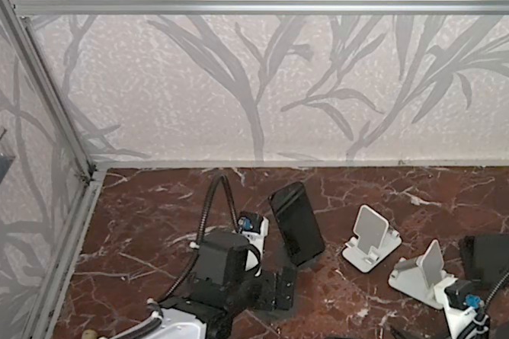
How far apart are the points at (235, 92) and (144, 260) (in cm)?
38.3
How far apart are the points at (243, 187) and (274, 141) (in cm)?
12.7
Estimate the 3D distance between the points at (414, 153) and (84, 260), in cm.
73.1
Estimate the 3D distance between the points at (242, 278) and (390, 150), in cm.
61.5
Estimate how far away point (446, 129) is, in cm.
123.5
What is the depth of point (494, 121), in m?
1.216
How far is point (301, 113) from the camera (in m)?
1.195
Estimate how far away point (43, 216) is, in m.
1.134
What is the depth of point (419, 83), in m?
1.137
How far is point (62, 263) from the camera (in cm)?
112.7
